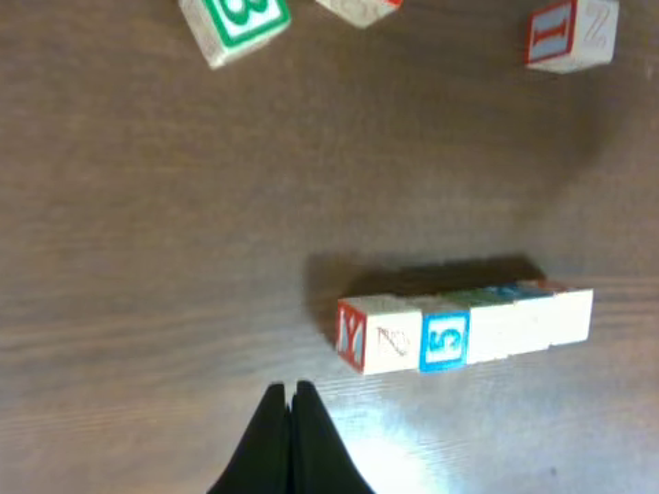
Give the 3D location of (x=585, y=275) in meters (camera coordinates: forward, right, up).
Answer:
(0.312, 0.171, -0.019)

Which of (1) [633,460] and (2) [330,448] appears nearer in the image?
(2) [330,448]

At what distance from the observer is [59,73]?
0.166m

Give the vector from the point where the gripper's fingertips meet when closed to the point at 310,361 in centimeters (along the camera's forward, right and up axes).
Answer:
(13.8, -0.2, -2.6)

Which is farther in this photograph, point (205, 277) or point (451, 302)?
point (451, 302)

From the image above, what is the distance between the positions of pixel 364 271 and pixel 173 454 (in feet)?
0.430

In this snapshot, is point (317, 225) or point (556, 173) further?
point (556, 173)

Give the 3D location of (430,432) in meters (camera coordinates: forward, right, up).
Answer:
(0.274, 0.060, -0.113)

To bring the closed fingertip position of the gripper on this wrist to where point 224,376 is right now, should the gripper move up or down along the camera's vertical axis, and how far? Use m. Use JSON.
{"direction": "down", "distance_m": 0.029}

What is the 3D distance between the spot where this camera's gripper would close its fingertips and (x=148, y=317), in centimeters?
12.3

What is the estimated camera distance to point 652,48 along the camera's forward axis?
30.6cm

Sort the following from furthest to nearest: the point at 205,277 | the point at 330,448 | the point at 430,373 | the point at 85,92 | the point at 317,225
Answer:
1. the point at 430,373
2. the point at 317,225
3. the point at 205,277
4. the point at 85,92
5. the point at 330,448

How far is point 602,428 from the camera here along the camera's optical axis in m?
0.345

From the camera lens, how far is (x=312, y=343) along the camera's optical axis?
23.1 centimetres

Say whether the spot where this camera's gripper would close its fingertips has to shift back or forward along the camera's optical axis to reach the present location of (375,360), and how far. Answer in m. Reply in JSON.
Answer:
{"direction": "forward", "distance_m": 0.118}

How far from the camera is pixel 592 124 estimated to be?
29.3 cm

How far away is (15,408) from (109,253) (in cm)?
7.6

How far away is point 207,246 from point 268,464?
0.150 metres

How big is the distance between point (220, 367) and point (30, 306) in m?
0.087

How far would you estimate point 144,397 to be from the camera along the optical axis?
198 millimetres

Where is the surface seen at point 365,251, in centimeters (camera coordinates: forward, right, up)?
(23.7, 1.8, -0.3)

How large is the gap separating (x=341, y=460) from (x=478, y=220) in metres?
0.224

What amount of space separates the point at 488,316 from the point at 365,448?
0.101m

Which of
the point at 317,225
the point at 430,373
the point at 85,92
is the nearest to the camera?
the point at 85,92

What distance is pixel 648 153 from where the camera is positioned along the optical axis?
0.320m

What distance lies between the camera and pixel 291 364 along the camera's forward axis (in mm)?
228

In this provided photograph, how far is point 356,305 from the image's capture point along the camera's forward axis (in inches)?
8.81
